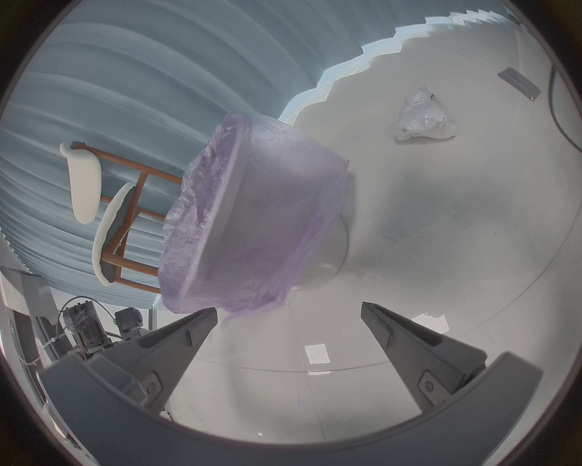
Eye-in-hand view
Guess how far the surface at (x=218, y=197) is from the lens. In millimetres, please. Approximately 82 millimetres.
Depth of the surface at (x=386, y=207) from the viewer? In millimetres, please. Depth: 242 millimetres.
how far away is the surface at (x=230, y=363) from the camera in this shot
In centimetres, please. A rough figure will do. 40 centimetres or so.
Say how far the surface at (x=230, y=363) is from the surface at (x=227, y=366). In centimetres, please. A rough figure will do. They're about 3 centimetres apart.
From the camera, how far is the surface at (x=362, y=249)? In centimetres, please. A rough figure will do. Its depth is about 25 centimetres.
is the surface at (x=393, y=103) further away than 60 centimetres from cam No
